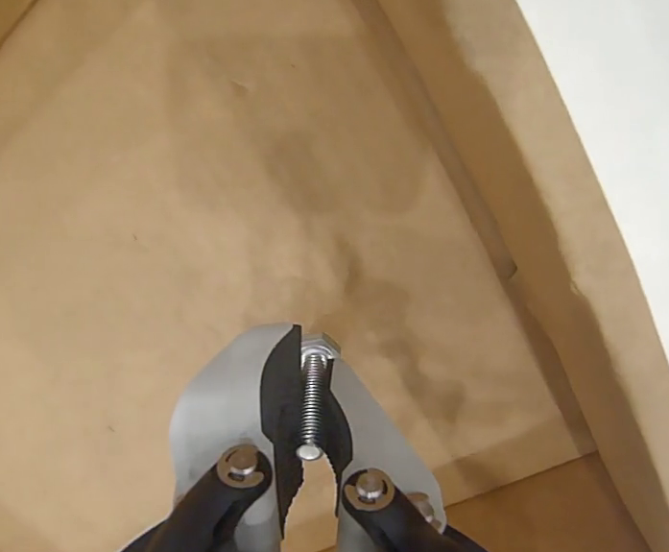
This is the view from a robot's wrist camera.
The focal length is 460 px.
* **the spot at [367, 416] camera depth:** 107 mm
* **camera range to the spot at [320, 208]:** 136 mm
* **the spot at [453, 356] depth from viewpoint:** 145 mm
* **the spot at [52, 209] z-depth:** 144 mm
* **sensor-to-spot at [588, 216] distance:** 67 mm
